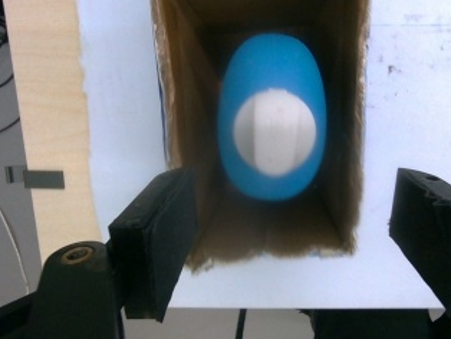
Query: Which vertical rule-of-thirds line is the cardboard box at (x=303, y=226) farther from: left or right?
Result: Left
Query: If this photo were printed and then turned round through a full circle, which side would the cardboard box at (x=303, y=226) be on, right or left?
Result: Right
